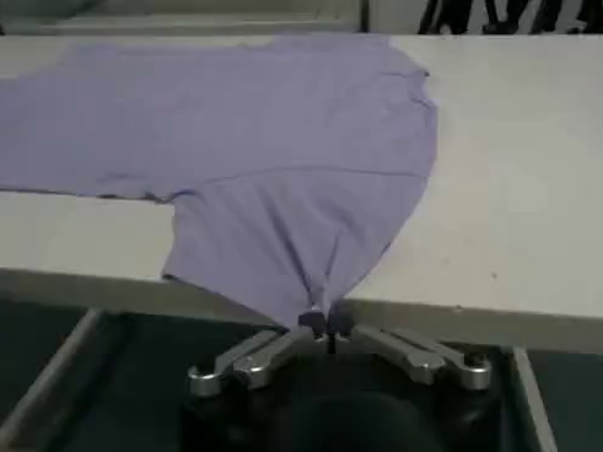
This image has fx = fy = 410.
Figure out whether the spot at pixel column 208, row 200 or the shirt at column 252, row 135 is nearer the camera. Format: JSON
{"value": "spot at pixel column 208, row 200"}
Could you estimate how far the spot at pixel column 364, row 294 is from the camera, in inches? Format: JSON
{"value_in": 9.3}
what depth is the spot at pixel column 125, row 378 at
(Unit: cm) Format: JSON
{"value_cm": 103.2}
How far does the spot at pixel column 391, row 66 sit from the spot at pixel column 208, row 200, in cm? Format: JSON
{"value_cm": 34.3}
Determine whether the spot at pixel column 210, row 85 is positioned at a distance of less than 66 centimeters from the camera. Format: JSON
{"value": true}
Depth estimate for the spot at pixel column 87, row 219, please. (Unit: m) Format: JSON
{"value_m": 0.314}
